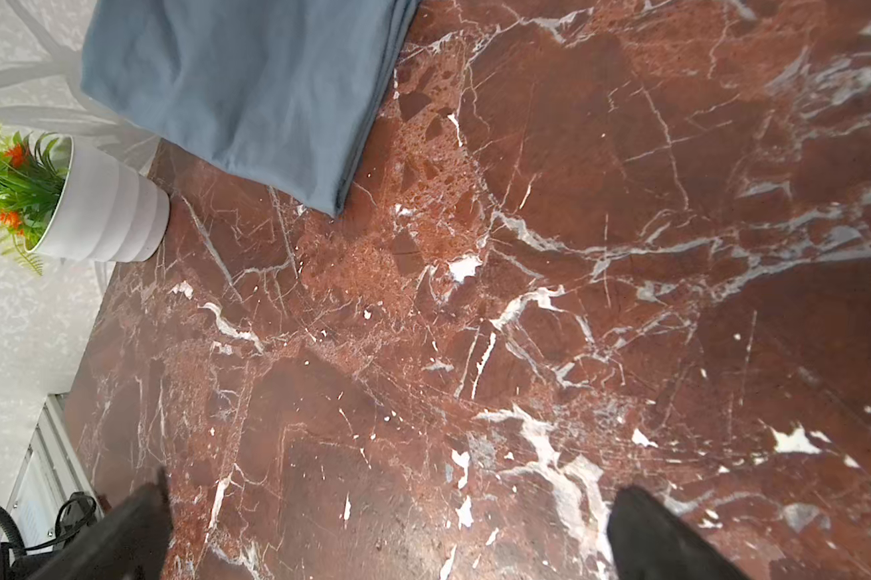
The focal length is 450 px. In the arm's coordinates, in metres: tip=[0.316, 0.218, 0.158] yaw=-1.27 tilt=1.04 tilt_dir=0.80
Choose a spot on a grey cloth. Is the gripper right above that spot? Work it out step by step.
Grey cloth: at (242, 51)
Spot straight below the gripper: (590, 471)
Gap right in the image: about -0.198 m
Gap up in the image: about 0.291 m
Image right, in the arm's axes = (cos(yaw), sin(yaw)) = (cos(-1.27), sin(-1.27)) = (0.296, -0.955)
Image up, in the arm's axes = (-sin(yaw), cos(yaw)) = (0.955, 0.296)
Move = gap right * image right + gap up * image up = -0.198 * (0.296, -0.955) + 0.291 * (0.955, 0.296) = (0.219, 0.275) m
Goal = tip + move = (0.316, 0.218) + (0.219, 0.275) = (0.535, 0.493) m
Distance to move = sqrt(0.219^2 + 0.275^2) = 0.352 m
Lined up (within 0.02 m)? 0.352 >= 0.02, so no
